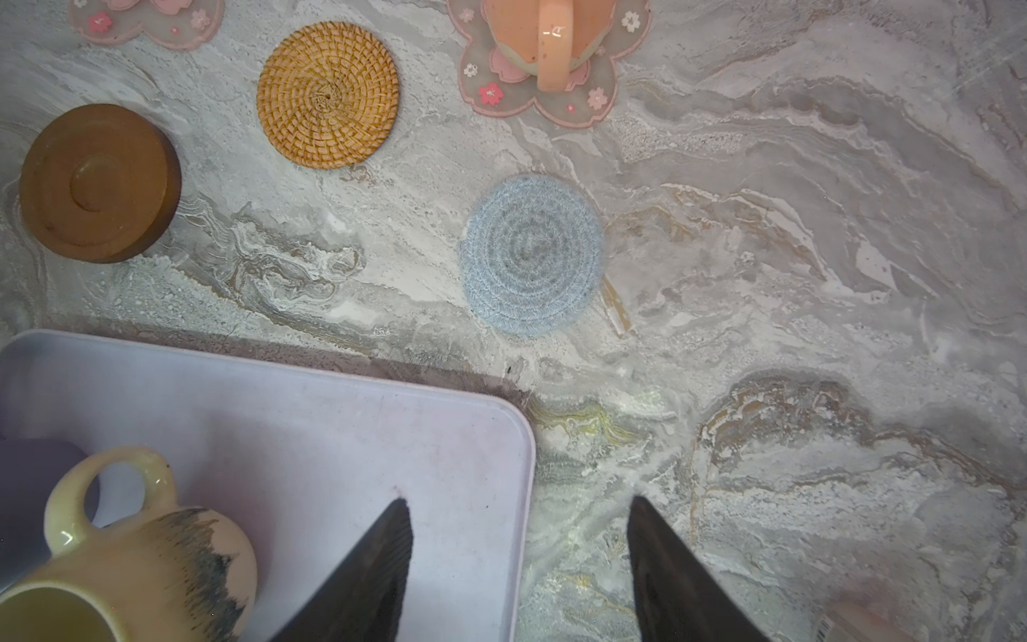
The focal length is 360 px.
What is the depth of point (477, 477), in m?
0.248
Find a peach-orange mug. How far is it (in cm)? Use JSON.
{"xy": [547, 34], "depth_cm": 18.5}
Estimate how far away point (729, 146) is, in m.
0.267
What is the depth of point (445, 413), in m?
0.252
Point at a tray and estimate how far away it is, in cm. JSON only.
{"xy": [294, 449], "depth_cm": 25.2}
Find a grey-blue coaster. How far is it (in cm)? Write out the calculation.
Location: (533, 244)
Edges: (507, 332), (558, 180)
Apparent span = sqrt((558 - 507)**2 + (332 - 180)**2) = 160 px
True span ~ 10.8 cm
Depth = focal length * true span / apparent span = 360 * 10.8 / 160 = 24.3 cm
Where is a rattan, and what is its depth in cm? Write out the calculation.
Location: (329, 81)
Edges: (257, 95), (398, 95)
Apparent span = 398 - 257 = 141 px
True span ~ 10.7 cm
Depth = focal length * true span / apparent span = 360 * 10.7 / 141 = 27.3 cm
